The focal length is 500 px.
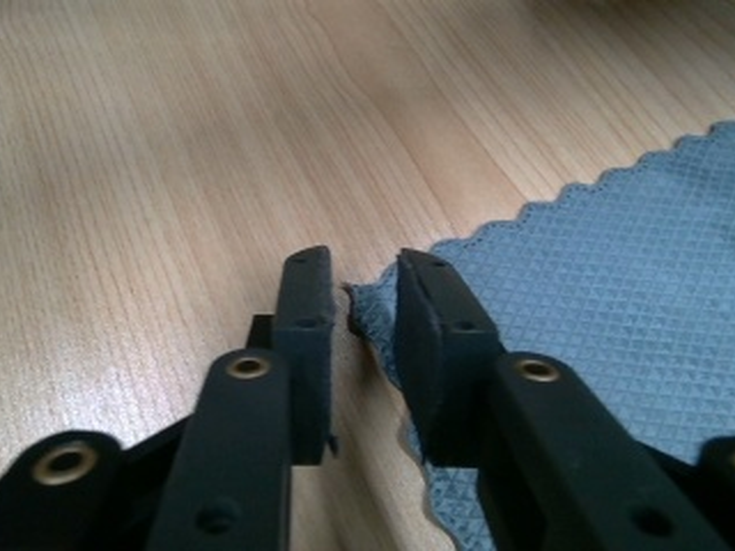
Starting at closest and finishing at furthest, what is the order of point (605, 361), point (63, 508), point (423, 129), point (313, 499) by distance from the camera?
point (63, 508) < point (313, 499) < point (605, 361) < point (423, 129)

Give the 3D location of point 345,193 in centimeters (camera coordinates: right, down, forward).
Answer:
(-0.6, -2.1, 12.8)

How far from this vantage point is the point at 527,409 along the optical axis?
6.3 centimetres

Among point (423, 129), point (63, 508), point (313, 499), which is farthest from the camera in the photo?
point (423, 129)

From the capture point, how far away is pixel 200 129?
13.1cm

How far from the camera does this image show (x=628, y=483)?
53 millimetres

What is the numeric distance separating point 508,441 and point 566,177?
9.5cm

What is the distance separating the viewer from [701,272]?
0.433 ft

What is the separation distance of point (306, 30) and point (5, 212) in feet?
0.324

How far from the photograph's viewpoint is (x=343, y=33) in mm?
152

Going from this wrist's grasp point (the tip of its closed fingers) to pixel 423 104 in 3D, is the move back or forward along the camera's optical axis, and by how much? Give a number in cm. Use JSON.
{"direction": "forward", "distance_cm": 3.1}

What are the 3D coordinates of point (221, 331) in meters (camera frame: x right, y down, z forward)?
(-0.033, 0.013, 0.109)

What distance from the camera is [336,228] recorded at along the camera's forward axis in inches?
4.86

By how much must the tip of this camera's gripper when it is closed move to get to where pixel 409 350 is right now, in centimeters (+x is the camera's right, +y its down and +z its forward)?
(0.9, 0.6, -2.5)

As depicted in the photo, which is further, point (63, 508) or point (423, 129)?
point (423, 129)

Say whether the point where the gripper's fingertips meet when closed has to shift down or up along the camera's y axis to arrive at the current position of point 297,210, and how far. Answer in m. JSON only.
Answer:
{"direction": "up", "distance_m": 0.023}

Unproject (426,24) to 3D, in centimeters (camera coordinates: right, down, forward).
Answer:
(1.8, -7.9, 15.8)

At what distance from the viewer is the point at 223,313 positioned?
111 mm

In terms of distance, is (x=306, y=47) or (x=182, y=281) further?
(x=306, y=47)

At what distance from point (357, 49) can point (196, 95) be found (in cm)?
5.0

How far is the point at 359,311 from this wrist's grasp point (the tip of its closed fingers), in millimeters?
3

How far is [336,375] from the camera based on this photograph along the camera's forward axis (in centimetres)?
10.8

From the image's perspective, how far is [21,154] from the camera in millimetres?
121

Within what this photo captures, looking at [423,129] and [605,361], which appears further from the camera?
[423,129]

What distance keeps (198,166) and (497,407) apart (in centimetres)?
9.5

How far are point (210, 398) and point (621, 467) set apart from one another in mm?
47
